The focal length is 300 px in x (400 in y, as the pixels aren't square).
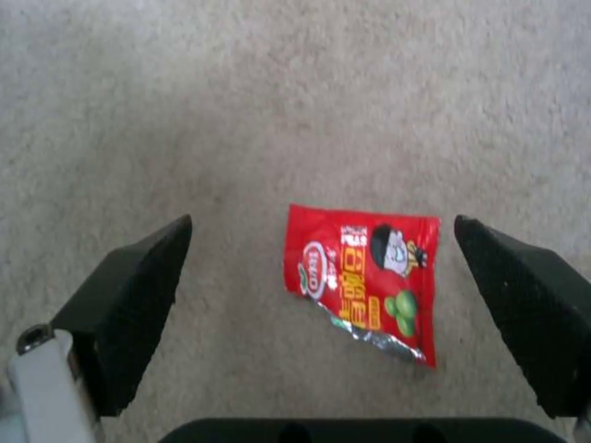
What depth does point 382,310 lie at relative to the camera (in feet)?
0.442

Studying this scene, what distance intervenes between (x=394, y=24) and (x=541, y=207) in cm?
10.5

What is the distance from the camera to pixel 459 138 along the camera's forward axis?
156 mm

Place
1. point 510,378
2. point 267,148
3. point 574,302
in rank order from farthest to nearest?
point 267,148 → point 510,378 → point 574,302

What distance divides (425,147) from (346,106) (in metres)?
0.045

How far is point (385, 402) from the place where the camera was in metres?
0.136

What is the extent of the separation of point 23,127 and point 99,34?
0.066 metres

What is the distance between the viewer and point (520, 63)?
0.160 metres

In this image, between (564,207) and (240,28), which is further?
(240,28)

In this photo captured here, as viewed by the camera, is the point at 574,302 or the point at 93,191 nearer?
the point at 574,302

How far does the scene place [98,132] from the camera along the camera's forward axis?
0.184 metres

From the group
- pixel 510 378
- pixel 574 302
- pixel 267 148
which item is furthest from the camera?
pixel 267 148

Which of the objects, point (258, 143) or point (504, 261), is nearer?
point (504, 261)

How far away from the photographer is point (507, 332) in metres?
0.091

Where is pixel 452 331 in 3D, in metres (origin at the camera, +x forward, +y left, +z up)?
(0.138, -0.072, -0.038)

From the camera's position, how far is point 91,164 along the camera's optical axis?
180 millimetres

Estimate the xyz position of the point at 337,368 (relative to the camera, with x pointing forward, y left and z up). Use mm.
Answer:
(141, -19, -52)

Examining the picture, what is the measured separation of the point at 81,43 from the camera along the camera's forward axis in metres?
0.202

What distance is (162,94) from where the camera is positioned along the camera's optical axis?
185 millimetres

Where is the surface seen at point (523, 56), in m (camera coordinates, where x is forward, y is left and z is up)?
(0.161, -0.123, 0.067)

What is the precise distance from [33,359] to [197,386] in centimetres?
9.1

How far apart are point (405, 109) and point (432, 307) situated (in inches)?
3.16

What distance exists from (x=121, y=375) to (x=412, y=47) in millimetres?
178
